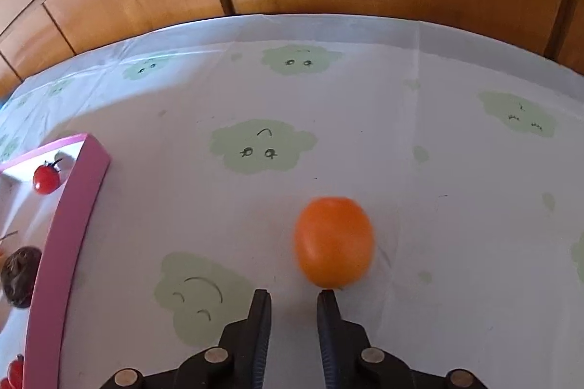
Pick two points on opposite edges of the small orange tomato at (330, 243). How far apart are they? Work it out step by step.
Real span ~ 3.4 cm
Edge pixels: (294, 243), (375, 243)
Apparent span = 375 - 294 = 81 px
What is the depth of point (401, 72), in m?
0.190
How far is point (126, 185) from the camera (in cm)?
18.2
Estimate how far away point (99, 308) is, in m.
0.143
